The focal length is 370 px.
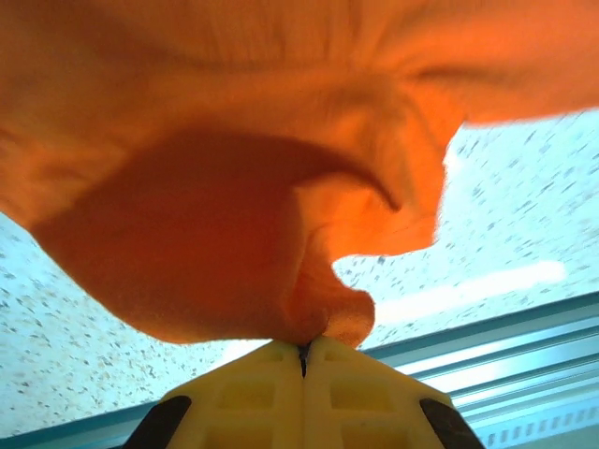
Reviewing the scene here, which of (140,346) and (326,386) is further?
(140,346)

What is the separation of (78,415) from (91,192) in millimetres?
151

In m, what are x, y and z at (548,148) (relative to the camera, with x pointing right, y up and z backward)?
(0.123, 0.037, -0.178)

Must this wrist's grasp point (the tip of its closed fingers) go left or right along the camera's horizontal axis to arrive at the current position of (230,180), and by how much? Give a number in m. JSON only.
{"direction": "left", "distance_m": 0.029}

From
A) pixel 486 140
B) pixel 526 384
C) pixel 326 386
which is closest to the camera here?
pixel 326 386

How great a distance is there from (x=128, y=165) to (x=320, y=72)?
0.082 meters

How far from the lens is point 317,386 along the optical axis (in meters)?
0.066

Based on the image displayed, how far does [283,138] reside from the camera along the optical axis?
14.4 cm

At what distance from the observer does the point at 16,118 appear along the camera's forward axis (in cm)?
12.7

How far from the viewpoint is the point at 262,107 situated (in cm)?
13.8

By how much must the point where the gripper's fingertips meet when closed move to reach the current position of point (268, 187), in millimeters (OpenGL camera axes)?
(-14, 49, -53)

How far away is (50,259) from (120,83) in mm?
90

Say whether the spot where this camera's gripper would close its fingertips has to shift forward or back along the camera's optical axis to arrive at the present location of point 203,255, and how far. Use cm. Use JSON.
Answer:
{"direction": "forward", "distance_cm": 4.6}

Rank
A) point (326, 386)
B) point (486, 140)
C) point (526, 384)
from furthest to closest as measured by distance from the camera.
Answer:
point (526, 384), point (486, 140), point (326, 386)

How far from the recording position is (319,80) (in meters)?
0.138

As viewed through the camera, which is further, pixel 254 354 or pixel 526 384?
pixel 526 384

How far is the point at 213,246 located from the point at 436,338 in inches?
6.34

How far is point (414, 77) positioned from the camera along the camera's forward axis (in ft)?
0.472

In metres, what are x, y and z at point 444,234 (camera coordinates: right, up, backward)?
(0.076, -0.005, -0.192)

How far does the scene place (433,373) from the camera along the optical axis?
0.797ft

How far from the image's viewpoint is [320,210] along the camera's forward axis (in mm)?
150

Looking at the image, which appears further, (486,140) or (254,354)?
(486,140)

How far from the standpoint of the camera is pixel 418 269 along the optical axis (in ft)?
0.656

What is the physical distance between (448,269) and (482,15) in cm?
12.5

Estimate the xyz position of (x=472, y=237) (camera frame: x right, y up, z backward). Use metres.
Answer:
(0.093, -0.007, -0.196)

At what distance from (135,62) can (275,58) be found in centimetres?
4.9

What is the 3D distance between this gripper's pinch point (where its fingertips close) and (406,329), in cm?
14.5
